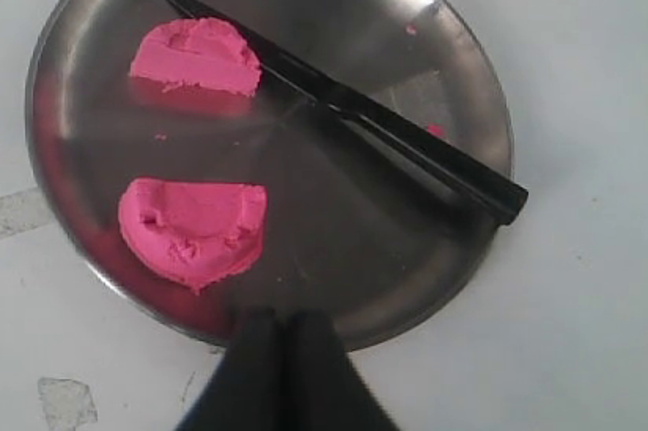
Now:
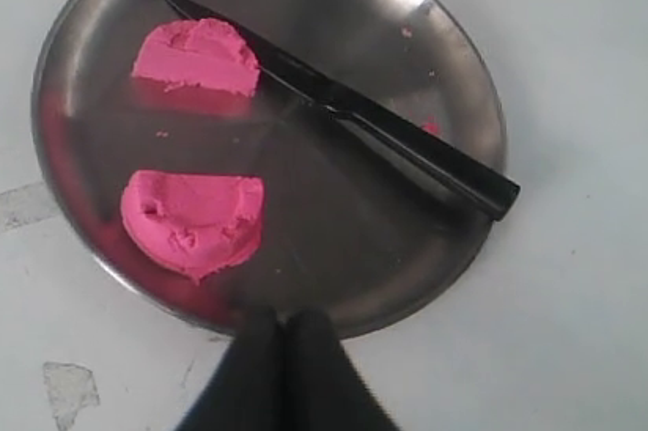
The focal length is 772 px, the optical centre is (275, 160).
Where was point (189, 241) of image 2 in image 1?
[190, 252]
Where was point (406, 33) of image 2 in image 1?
[410, 31]
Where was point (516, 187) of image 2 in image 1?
[524, 192]
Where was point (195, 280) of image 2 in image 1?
[195, 290]
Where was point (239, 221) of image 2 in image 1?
[241, 230]
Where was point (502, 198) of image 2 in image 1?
[510, 202]
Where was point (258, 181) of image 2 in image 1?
[261, 190]
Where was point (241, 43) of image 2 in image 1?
[242, 43]
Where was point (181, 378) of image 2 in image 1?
[182, 392]
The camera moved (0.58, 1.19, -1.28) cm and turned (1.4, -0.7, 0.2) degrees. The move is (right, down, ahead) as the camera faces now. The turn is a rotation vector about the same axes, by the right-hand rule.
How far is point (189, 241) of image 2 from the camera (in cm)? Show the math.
Match in image 1: (190, 252)
Lens distortion: small
Corrected for the turn = (190, 252) rotated by (-1.4, 0.7, -0.2) degrees = (200, 271)
Shift in y = 271 - 241 = 30 px
Pixels from centre = 271 - 160 = 111 px
Depth = (focal length * move down - pixels from centre * move ahead) / shift = (772 * 1.19 - 111 * (-1.28)) / 30 = (918.68 - (-142.08)) / 30 = 1060.76 / 30 = 35.4 cm
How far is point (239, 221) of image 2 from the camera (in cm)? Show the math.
Match in image 1: (241, 230)
Lens distortion: small
Corrected for the turn = (241, 230) rotated by (-1.4, 0.7, -0.2) degrees = (251, 249)
Shift in y = 249 - 221 = 28 px
Pixels from centre = 249 - 160 = 89 px
Depth = (focal length * move down - pixels from centre * move ahead) / shift = (772 * 1.19 - 89 * (-1.28)) / 28 = (918.68 - (-113.92)) / 28 = 1032.6 / 28 = 36.9 cm
